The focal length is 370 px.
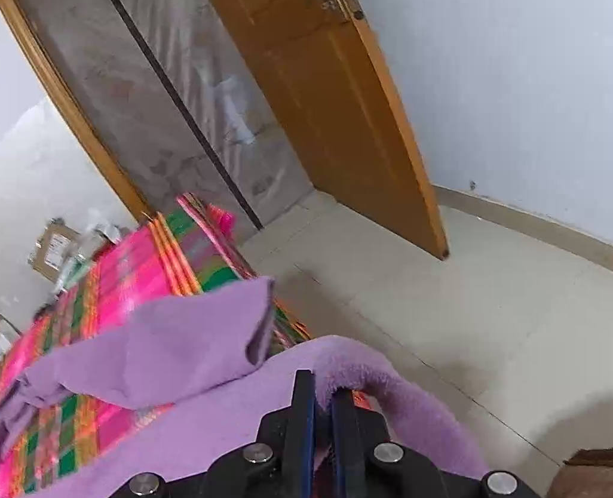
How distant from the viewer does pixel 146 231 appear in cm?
57.8

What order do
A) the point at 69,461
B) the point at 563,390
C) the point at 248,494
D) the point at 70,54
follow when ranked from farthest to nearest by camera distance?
the point at 70,54 > the point at 563,390 > the point at 69,461 > the point at 248,494

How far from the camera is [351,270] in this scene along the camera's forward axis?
4.560ft

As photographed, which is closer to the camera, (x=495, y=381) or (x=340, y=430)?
(x=340, y=430)

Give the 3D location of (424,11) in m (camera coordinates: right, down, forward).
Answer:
(0.331, -0.706, 0.870)

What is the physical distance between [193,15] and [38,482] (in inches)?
74.18

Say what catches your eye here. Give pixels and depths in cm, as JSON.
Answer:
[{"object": "wooden door", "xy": [315, 62], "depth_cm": 108.7}]

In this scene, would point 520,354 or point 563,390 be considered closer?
point 563,390

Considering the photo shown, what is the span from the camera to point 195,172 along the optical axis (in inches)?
68.67

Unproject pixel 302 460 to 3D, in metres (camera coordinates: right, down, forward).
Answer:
(-0.001, 0.048, 0.074)

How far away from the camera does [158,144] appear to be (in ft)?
5.29

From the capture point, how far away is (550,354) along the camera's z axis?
75.8 cm

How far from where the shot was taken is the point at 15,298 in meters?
1.22

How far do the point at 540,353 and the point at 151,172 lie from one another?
1.71 metres

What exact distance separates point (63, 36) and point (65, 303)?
1457 millimetres

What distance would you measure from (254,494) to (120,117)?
1787 mm

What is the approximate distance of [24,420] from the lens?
0.30m

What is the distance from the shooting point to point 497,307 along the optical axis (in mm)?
948
